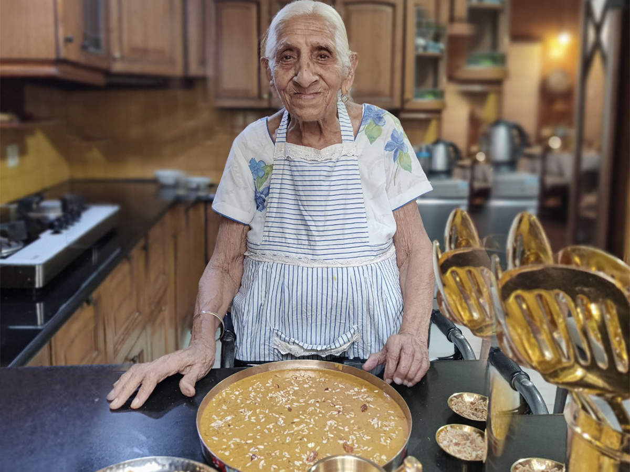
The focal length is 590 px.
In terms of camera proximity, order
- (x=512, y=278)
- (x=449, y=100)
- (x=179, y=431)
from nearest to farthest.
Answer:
(x=512, y=278) < (x=179, y=431) < (x=449, y=100)

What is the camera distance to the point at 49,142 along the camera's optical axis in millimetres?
2848

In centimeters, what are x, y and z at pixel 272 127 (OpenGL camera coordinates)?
(-8, 22, -117)

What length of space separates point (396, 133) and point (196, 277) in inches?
22.8

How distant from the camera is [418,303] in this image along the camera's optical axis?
1.09 m

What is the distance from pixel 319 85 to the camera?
1054 mm

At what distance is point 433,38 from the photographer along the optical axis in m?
1.81

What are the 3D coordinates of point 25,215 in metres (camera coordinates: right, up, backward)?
(-1.02, 0.07, -2.09)

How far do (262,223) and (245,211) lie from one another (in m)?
0.04

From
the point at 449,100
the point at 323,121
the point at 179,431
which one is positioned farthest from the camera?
the point at 449,100

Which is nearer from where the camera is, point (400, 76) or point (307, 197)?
point (307, 197)

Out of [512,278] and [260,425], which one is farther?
[260,425]

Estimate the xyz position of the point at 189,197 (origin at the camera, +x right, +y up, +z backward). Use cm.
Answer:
(-50, 15, -237)

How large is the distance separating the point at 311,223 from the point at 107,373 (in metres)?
0.47

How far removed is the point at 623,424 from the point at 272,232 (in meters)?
0.79

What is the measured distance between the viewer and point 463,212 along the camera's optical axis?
0.64 meters

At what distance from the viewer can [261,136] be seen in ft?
3.81

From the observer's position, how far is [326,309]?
1.13 meters

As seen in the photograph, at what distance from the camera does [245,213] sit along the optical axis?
45.4 inches

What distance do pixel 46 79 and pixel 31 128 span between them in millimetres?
295

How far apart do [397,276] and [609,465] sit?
72 cm

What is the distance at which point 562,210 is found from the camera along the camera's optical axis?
3.61 metres

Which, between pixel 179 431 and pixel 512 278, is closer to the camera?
pixel 512 278
